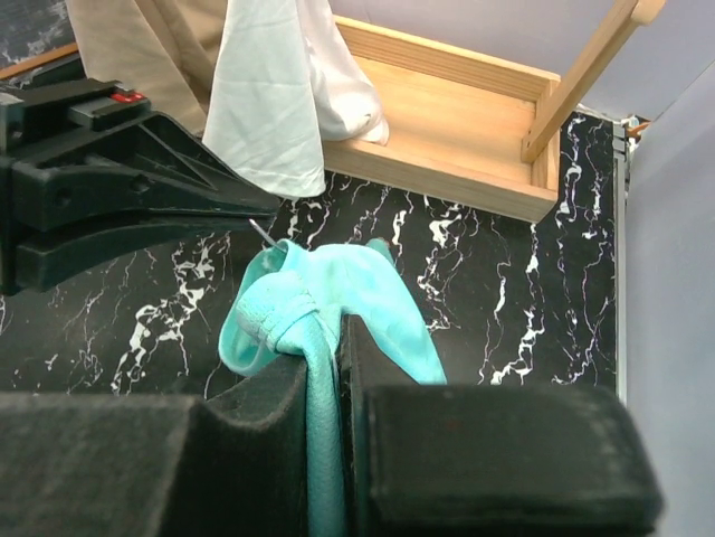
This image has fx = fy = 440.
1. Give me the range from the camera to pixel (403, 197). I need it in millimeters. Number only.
575
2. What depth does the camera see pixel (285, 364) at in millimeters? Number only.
97
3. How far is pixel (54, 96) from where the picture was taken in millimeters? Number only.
179
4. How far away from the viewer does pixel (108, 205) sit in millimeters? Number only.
180
